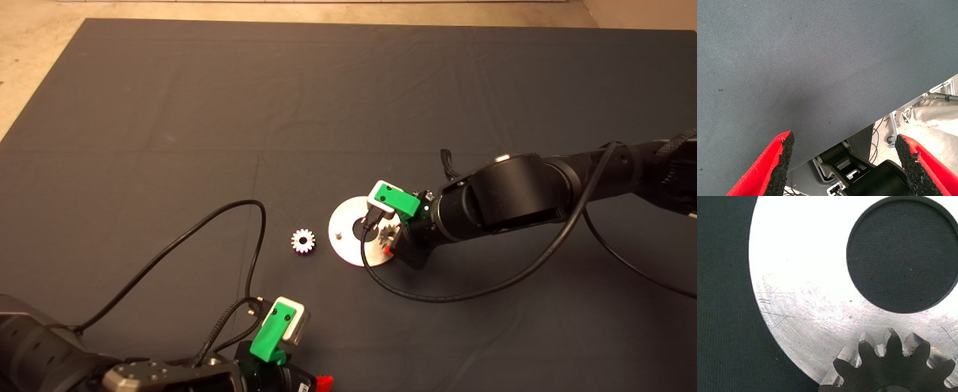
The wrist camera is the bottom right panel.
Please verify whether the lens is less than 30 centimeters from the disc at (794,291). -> yes
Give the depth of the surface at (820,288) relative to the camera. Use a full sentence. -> From the lens, the surface at (820,288) is about 14.4 centimeters away.
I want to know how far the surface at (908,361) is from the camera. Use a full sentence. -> From the viewpoint of this photo, the surface at (908,361) is 8.0 centimeters away.
